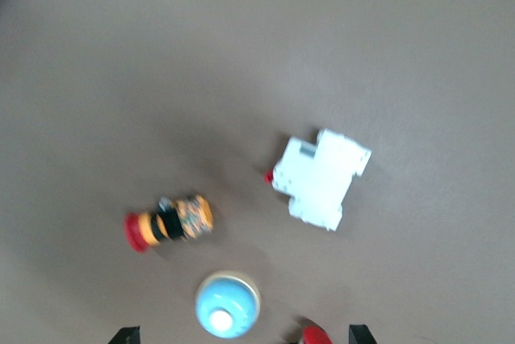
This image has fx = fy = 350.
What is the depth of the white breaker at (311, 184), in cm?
29.0
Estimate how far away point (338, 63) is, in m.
0.307
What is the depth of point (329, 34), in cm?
30.3
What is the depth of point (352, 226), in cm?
33.8
